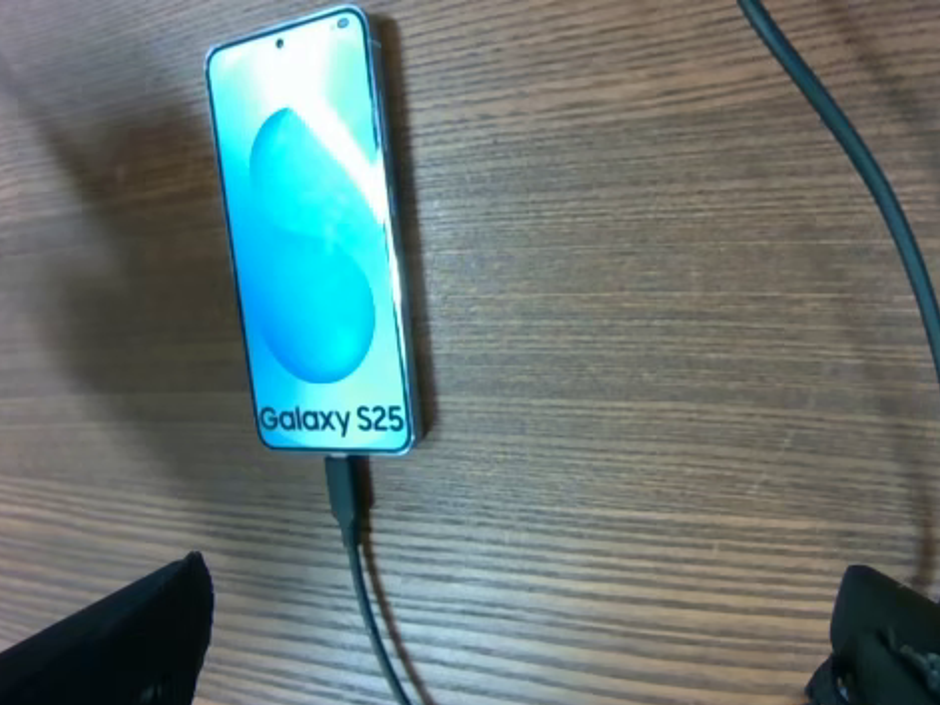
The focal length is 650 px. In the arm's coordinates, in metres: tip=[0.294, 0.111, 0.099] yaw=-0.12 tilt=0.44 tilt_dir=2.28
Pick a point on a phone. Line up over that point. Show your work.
Phone: pixel (292, 76)
Going straight down, the gripper lands at: (642, 426)
Gap right in the image ≈ -0.118 m
Gap up in the image ≈ 0.110 m
Image right, in the arm's axes = (cos(yaw), sin(yaw)) = (cos(-0.12), sin(-0.12)) = (0.993, -0.120)
Image up, in the arm's axes = (-sin(yaw), cos(yaw)) = (0.120, 0.993)
Move = gap right × image right + gap up × image up = -0.118 × (0.993, -0.120) + 0.110 × (0.120, 0.993) = (-0.104, 0.123) m
Goal = tip + move = (0.294, 0.111) + (-0.104, 0.123) = (0.190, 0.234) m
Length of the move = √((-0.104)² + 0.123²) = 0.161 m
Lined up already (within 0.02 m)? 0.161 ≥ 0.02, so no
